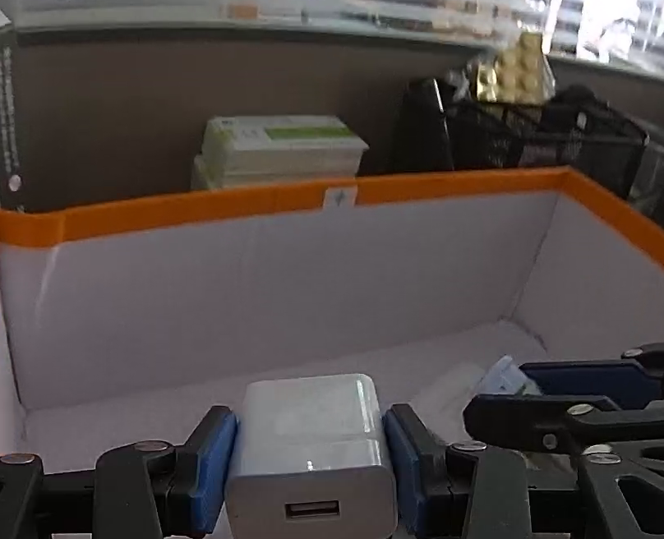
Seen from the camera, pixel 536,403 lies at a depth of 7 in.
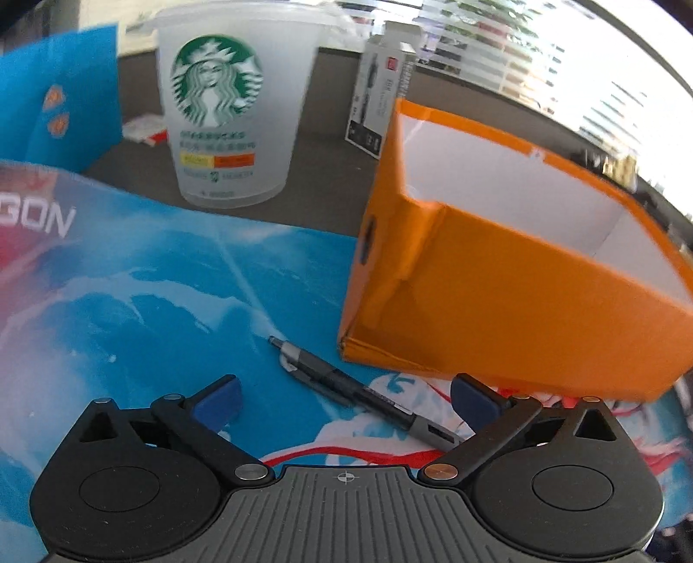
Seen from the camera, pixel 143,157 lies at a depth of 12 in.
